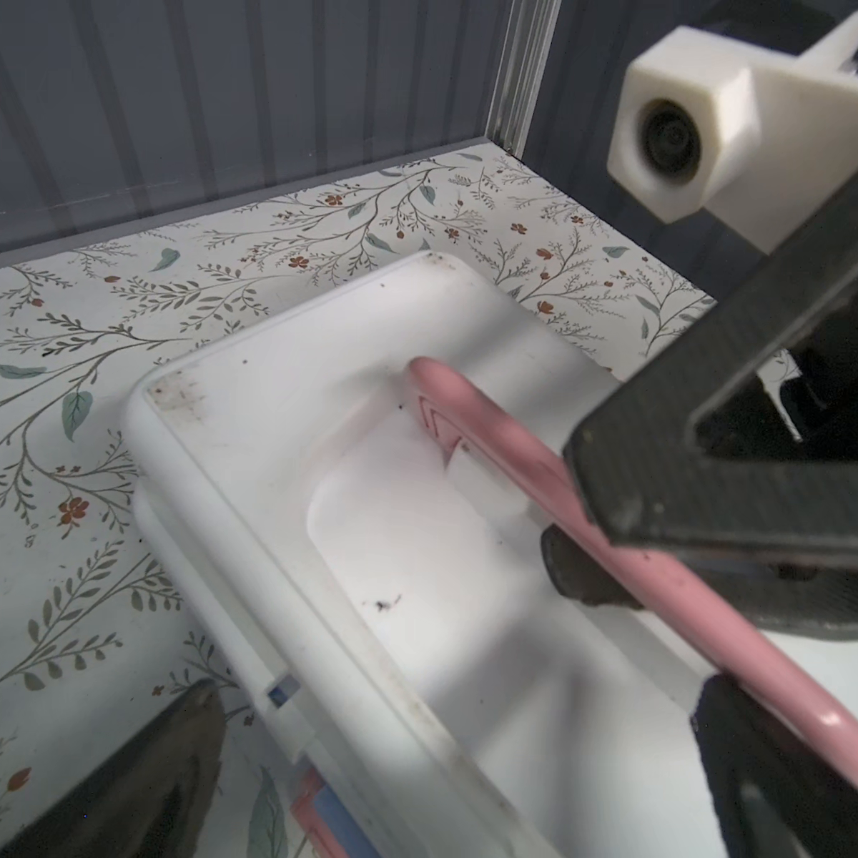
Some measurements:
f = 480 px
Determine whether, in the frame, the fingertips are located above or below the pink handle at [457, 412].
below
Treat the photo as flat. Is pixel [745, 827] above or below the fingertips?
below
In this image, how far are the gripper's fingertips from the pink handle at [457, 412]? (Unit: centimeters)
~5.4 centimeters
